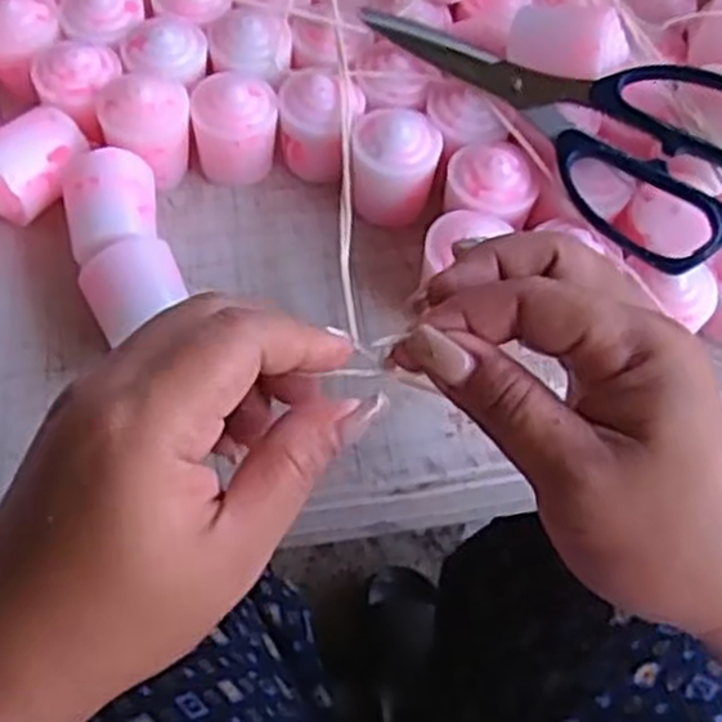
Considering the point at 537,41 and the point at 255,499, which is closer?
the point at 255,499

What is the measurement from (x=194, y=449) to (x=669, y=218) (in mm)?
239

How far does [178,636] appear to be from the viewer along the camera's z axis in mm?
245

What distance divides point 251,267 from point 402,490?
0.118 metres

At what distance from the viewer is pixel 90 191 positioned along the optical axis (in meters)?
0.384

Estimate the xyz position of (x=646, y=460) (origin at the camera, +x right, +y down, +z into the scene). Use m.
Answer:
(0.070, 0.024, 0.238)

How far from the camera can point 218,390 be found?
0.789ft

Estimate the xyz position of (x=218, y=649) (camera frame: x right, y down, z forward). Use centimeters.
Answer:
(-7.6, 15.2, 51.4)

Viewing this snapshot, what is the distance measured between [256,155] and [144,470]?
0.221m

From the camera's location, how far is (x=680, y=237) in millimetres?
386

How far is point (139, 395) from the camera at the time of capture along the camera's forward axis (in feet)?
0.766

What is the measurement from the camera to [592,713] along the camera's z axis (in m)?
0.477

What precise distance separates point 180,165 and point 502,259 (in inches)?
7.38

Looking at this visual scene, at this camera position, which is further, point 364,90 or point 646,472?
point 364,90

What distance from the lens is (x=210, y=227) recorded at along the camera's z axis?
424 millimetres

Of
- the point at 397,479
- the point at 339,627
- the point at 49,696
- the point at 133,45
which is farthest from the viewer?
the point at 339,627

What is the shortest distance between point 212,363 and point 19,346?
0.180 meters

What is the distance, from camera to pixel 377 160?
39.4 centimetres

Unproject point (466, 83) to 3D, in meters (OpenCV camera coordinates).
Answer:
(0.046, -0.121, 0.407)

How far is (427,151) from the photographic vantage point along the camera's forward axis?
1.320 feet

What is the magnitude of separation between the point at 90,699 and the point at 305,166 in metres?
0.262

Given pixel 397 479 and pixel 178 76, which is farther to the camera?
pixel 178 76

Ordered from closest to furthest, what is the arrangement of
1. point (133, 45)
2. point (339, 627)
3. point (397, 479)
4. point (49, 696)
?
point (49, 696) → point (397, 479) → point (133, 45) → point (339, 627)
